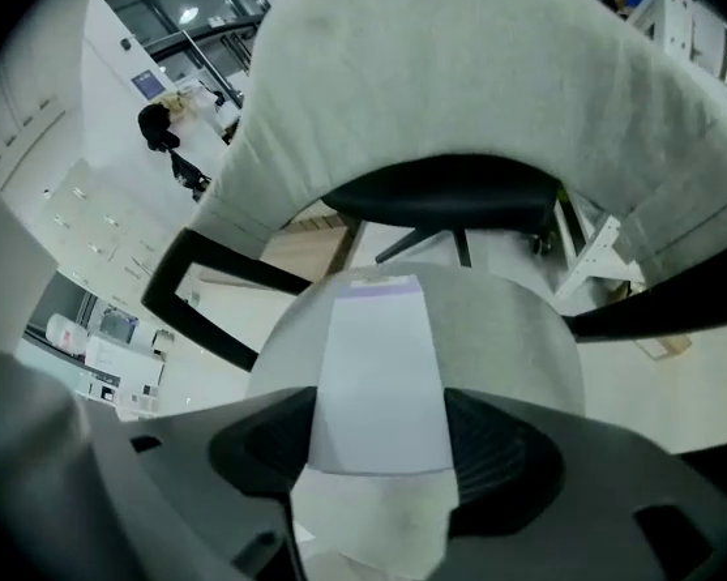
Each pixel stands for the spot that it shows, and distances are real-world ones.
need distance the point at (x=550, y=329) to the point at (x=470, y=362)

roughly 105 millimetres

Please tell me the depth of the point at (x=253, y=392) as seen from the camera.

roughly 279 millimetres

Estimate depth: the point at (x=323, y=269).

roughly 867 millimetres

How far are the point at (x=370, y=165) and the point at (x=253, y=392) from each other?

roughly 393 millimetres

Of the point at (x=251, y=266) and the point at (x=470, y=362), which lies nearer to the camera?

the point at (x=470, y=362)

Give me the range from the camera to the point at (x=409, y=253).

roughly 830 millimetres

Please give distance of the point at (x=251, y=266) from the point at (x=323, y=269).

roughly 571 millimetres

